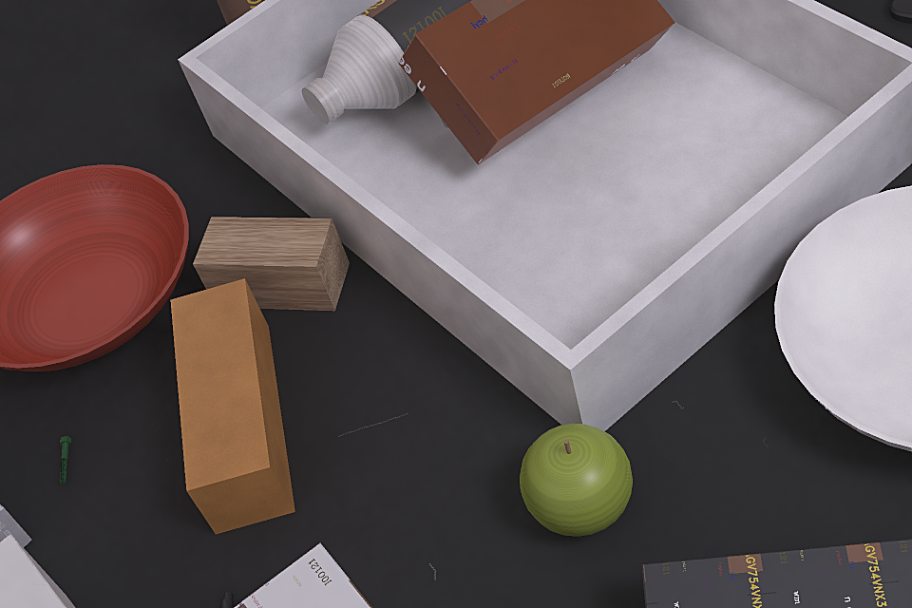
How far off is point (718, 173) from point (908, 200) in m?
0.131

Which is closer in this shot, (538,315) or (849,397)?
(849,397)

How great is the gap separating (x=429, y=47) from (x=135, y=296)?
10.20 inches

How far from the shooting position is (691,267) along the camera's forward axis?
75.9 centimetres

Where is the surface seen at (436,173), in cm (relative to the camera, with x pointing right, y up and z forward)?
(-1.3, 8.9, 94.6)

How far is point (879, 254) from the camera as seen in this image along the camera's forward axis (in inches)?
32.01

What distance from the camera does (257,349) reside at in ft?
2.726

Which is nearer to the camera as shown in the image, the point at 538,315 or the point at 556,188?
the point at 538,315

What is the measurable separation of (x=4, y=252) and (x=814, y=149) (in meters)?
0.544

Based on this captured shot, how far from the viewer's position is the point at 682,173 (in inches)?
35.48

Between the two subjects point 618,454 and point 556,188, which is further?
point 556,188

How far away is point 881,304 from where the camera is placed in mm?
805

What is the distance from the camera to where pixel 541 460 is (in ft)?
2.386

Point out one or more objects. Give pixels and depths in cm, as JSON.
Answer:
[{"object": "bolt", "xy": [65, 455], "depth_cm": 85.4}, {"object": "box", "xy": [523, 61], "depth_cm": 89.5}]

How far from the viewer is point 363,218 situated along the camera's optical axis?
85.3cm

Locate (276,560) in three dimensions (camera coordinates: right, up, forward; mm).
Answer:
(-101, -145, 783)

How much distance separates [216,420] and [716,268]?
0.975ft

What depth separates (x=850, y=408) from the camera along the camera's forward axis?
75.1 cm
